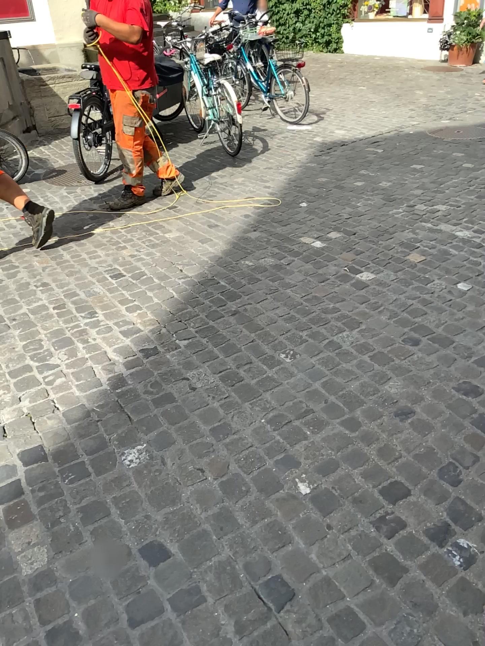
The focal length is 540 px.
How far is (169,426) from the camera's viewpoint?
6.84ft

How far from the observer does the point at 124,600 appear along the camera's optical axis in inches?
58.8

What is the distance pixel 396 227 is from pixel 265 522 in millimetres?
2550

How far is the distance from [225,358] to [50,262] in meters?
1.67

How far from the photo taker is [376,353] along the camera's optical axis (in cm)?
244

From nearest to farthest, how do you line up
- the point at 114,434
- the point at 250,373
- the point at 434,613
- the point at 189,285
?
the point at 434,613, the point at 114,434, the point at 250,373, the point at 189,285

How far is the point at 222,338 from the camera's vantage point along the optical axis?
102 inches

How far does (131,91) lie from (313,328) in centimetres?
252

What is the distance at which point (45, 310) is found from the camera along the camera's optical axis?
9.55 feet

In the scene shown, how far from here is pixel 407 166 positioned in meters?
4.89

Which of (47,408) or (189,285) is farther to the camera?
(189,285)

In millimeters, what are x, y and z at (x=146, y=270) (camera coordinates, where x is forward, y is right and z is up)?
(3275, -579, 281)

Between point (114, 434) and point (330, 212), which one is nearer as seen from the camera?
point (114, 434)

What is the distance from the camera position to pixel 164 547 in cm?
163

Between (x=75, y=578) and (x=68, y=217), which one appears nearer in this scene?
(x=75, y=578)

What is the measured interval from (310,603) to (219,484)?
0.50m

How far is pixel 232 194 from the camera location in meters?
4.44

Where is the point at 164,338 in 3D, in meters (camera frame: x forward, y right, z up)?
(2.60, -0.37, -0.11)

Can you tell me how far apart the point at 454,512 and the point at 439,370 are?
29.2 inches

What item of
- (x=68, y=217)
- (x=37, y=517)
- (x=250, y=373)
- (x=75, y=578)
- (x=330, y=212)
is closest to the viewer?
(x=75, y=578)

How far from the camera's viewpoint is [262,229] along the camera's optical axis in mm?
3738

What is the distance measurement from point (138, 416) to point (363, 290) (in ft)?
4.76

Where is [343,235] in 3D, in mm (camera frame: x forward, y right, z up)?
(3604, 686, 547)
